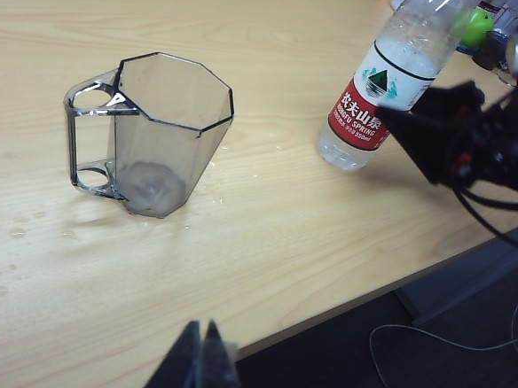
[INFO] end effector centering move for the bottle at pixel [414, 46]: right: 15 cm, up: 1 cm
[INFO] gripper lateral delta to the mug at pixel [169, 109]: left: 5 cm
[INFO] camera range to the mug: 30 cm
[INFO] the bottle at pixel [414, 46] offset from the jaw tips along pointing direction: 29 cm
